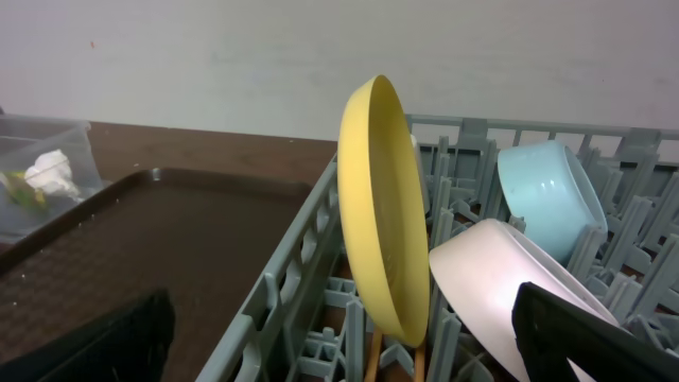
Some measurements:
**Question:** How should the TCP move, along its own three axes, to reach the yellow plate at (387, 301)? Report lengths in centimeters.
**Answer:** Right: 2.5 centimeters / down: 5.1 centimeters / forward: 6.1 centimeters

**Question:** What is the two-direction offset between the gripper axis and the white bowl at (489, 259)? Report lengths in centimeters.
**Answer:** Right: 8.7 centimeters / down: 4.7 centimeters

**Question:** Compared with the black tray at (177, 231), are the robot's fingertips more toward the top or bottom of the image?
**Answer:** Bottom

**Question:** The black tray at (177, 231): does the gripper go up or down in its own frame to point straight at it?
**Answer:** Down

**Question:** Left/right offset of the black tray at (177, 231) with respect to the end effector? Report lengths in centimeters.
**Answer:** Left: 19.0 centimeters

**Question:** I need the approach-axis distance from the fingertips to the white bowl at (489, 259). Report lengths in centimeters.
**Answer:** Approx. 9.1 centimeters

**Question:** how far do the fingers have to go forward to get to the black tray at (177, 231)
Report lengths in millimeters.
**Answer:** Approx. 277 millimeters

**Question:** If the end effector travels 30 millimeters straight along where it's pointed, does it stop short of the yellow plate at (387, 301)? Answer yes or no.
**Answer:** Yes

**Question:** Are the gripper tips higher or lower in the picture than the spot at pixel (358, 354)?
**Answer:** Higher

